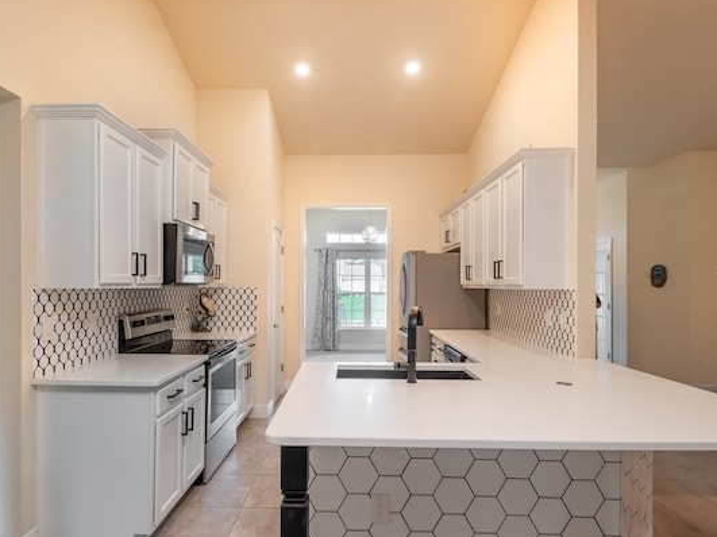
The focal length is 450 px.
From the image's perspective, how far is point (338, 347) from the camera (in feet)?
29.7

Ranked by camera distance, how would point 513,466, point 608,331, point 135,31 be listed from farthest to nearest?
point 608,331 > point 135,31 > point 513,466

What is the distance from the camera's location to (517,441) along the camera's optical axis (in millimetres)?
1393

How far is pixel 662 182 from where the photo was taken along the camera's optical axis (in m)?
6.26

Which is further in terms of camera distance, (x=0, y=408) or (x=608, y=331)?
(x=608, y=331)

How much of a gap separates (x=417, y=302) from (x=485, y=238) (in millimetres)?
1165

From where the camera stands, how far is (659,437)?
143cm

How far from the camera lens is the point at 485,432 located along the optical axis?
1.45 m

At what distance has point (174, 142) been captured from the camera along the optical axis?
312 cm

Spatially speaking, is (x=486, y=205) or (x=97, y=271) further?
(x=486, y=205)

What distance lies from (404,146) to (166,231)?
3.54m

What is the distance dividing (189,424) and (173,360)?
0.40 m

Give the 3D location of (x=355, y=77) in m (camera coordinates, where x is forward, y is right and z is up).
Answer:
(4.57, -0.04, 1.94)

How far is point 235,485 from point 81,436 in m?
1.17

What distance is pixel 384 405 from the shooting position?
172 centimetres

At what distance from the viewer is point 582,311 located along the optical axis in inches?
113

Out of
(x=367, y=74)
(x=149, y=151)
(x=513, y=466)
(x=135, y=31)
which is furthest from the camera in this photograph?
(x=367, y=74)

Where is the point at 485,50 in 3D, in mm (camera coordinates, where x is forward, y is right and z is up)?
(4309, 1186, 2054)

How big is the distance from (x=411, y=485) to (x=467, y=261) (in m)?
2.61

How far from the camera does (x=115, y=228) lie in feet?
7.91

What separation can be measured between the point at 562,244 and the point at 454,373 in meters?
1.17

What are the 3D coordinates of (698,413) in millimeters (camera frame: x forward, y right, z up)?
(1701, 1226, -525)
